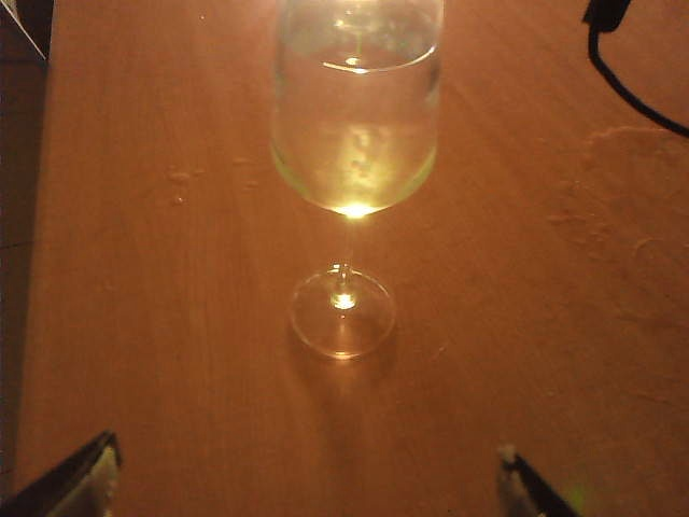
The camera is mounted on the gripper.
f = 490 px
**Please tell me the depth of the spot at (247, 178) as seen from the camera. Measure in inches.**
16.5 inches

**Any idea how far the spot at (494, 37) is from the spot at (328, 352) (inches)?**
18.1 inches

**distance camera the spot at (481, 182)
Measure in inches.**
16.8 inches

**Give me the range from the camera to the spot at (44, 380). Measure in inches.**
11.9 inches

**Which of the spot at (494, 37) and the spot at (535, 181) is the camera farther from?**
The spot at (494, 37)

